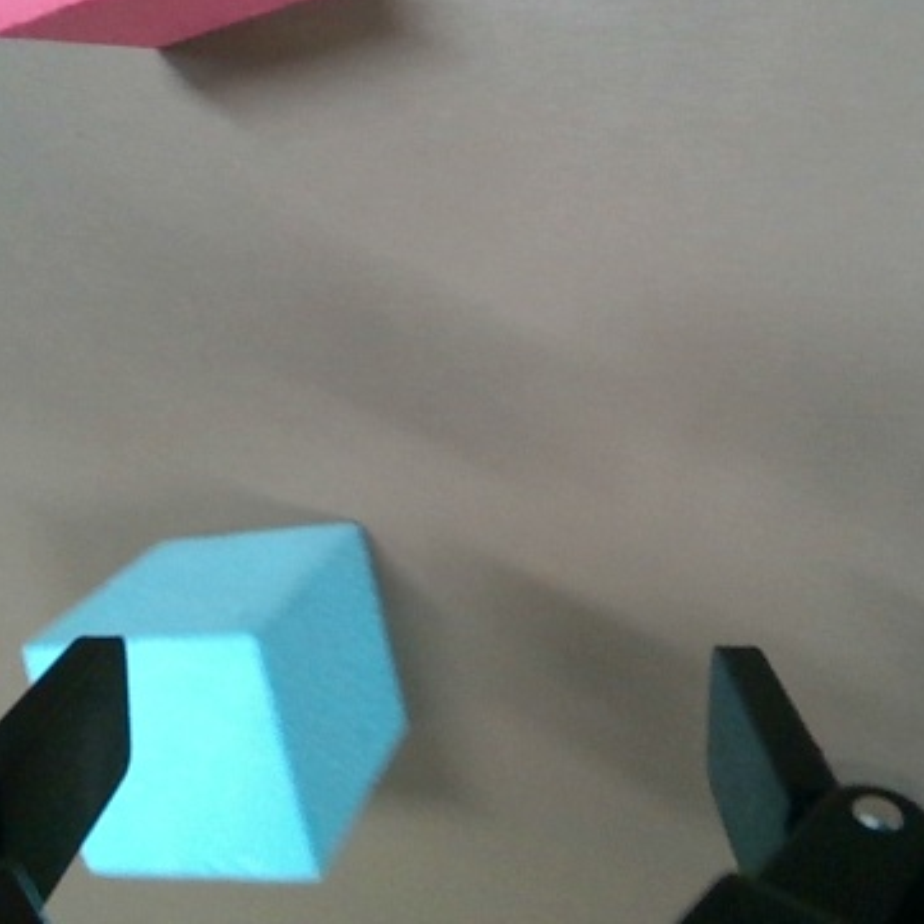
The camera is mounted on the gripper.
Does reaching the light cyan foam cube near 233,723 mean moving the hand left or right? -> left
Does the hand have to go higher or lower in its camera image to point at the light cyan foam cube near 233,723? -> down
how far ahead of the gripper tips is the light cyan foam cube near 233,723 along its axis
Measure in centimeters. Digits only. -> 4.5
